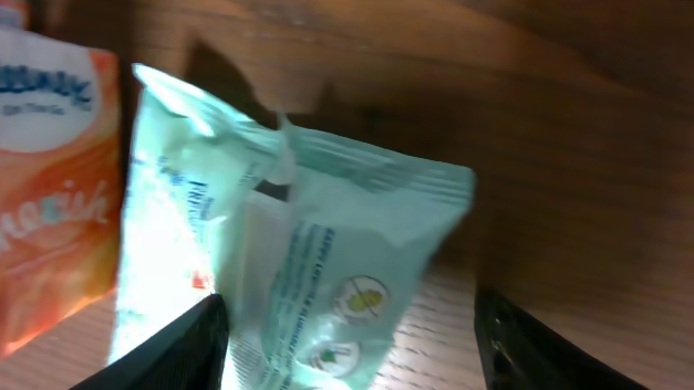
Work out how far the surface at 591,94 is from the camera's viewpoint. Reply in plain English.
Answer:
It's 8.4 cm away.
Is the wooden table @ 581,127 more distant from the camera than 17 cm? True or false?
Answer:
False
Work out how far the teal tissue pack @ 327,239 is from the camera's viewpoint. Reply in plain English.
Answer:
It's roughly 7.8 cm from the lens.
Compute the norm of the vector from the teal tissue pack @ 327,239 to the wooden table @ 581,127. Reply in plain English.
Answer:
I get 6.7 cm.
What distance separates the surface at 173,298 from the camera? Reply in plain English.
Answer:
Maybe 8.9 cm.
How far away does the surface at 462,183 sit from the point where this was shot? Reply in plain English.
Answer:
I'd say 8.0 cm.
